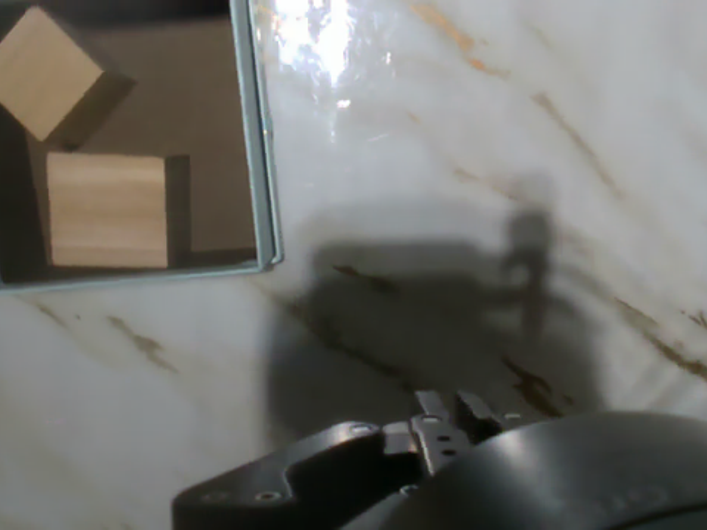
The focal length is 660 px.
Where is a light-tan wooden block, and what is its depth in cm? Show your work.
Pixel: (58, 87)
Edge pixels: (19, 119), (83, 44)
Apparent span = sqrt((83 - 19)^2 + (119 - 44)^2) = 99 px
Actual span: about 5.2 cm
Depth = focal length * actual span / apparent span = 660 * 5.2 / 99 = 34.7 cm
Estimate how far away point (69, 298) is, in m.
0.423
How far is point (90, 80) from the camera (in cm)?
34.3
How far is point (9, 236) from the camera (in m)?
0.370
